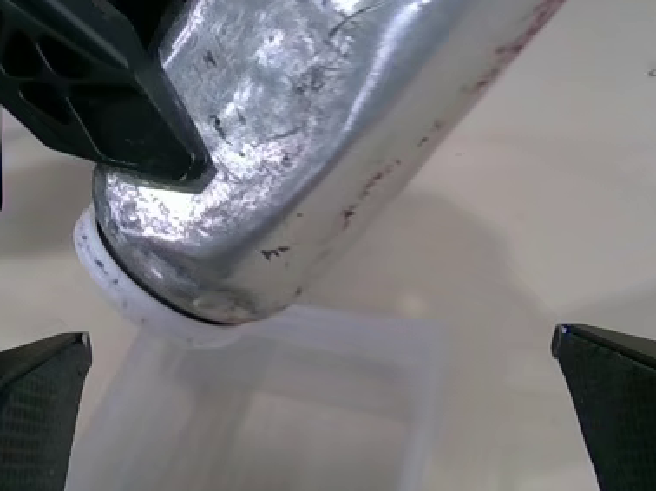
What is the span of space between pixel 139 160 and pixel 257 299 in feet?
0.127

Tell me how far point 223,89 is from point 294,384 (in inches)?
6.15

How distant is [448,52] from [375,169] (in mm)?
24

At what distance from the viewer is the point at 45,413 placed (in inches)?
3.23

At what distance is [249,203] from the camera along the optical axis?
0.437 ft

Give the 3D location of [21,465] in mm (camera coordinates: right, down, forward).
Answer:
(-34, 25, 73)

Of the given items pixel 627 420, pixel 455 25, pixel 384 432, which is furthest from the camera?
pixel 384 432

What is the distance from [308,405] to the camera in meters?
0.256

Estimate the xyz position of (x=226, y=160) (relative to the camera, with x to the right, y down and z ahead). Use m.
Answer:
(-0.020, -0.016, 0.133)

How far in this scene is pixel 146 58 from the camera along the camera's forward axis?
0.129 meters

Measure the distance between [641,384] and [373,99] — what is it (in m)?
0.066

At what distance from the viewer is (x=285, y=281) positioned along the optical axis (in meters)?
0.146

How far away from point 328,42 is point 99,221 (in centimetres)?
6.1

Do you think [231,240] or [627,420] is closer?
[627,420]

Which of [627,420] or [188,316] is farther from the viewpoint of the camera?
[188,316]

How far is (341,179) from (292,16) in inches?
1.20

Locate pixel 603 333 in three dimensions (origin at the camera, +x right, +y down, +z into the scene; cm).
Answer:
(3.8, 1.3, 9.9)

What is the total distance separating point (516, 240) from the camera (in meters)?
0.307

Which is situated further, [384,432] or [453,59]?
[384,432]

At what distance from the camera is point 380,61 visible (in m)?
0.122

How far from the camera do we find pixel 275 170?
5.15 inches

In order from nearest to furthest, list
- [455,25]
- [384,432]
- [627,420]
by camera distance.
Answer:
[627,420] < [455,25] < [384,432]

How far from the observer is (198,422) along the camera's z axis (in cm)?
25.4
